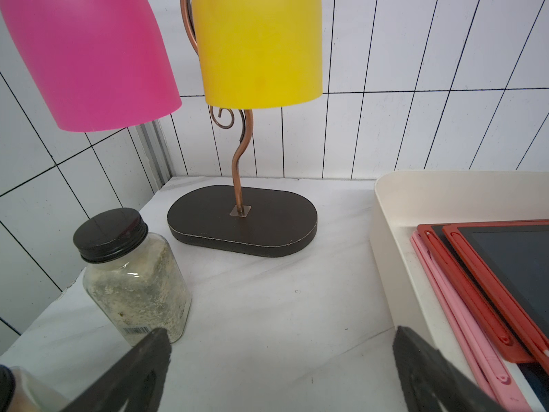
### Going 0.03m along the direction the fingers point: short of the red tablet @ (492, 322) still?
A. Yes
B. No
A. Yes

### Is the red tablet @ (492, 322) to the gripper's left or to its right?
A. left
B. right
B. right

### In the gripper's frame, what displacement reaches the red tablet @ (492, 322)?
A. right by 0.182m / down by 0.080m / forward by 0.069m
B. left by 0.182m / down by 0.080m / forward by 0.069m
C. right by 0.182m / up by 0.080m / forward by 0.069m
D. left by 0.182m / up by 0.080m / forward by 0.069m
A. right by 0.182m / down by 0.080m / forward by 0.069m

